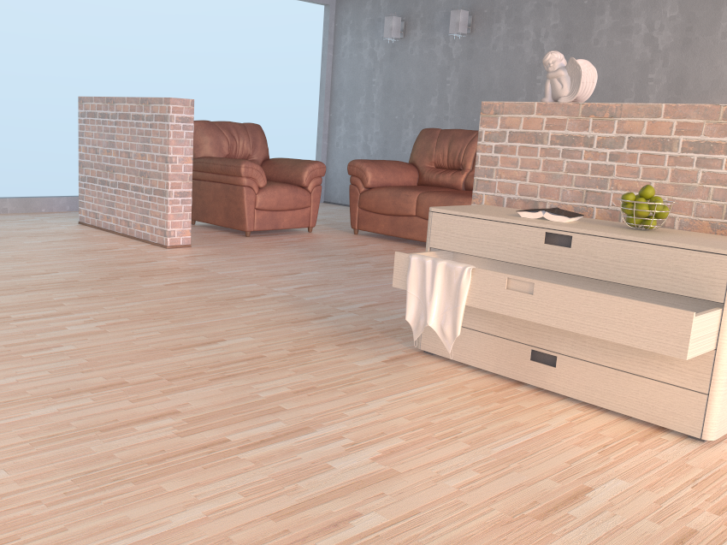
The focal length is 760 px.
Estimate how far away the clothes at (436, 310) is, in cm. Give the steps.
Endpoints: (468, 264), (449, 356)
Actual size ≈ 35.0 cm
Size in pixels = √((468 - 449)² + (356 - 264)²) = 94 px
Distance from the camera = focal length × actual size / size in pixels = 760 × 35.0 / 94 = 283.0 cm
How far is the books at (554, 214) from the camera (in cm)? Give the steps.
Endpoints: (518, 210), (582, 217)
Actual size ≈ 24.3 cm
Size in pixels = √((582 - 518)² + (217 - 210)²) = 64 px
Distance from the camera = focal length × actual size / size in pixels = 760 × 24.3 / 64 = 288.6 cm
